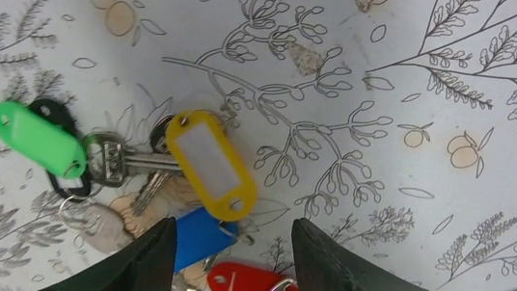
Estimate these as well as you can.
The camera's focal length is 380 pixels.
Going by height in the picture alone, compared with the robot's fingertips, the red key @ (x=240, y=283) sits lower.
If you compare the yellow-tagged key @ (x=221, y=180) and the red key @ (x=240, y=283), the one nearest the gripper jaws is the yellow-tagged key.
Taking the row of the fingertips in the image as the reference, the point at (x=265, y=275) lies below it.
